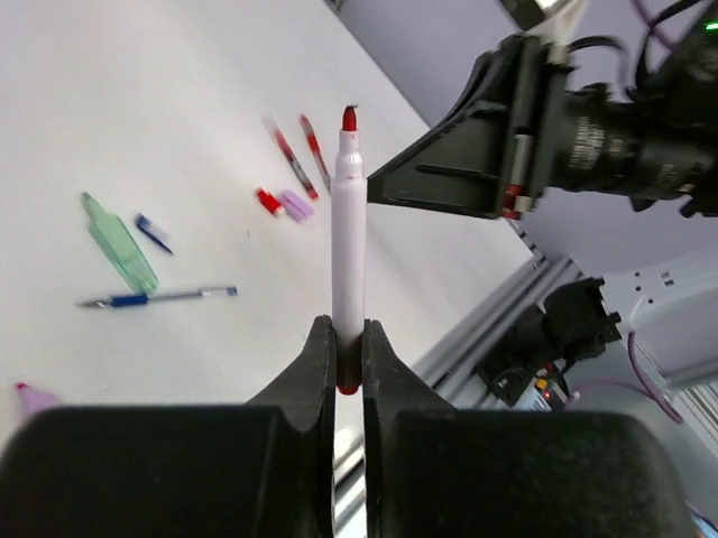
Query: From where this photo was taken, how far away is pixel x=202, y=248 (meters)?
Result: 0.453 meters
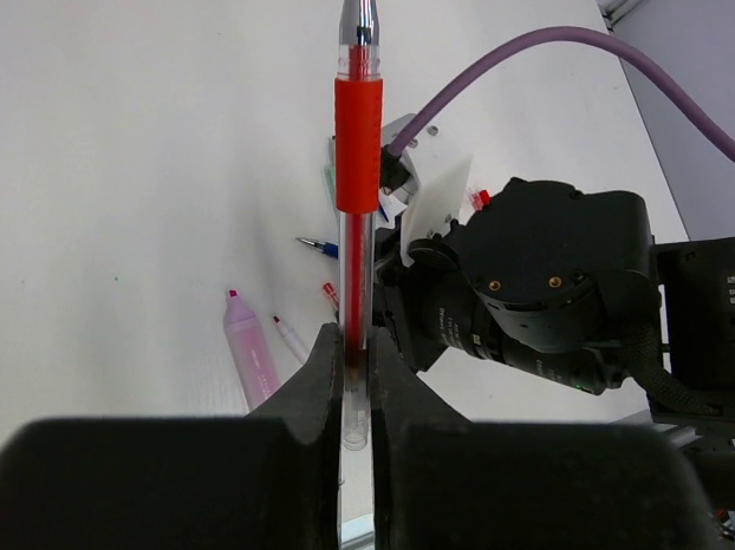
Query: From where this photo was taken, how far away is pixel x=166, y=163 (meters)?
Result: 0.356 meters
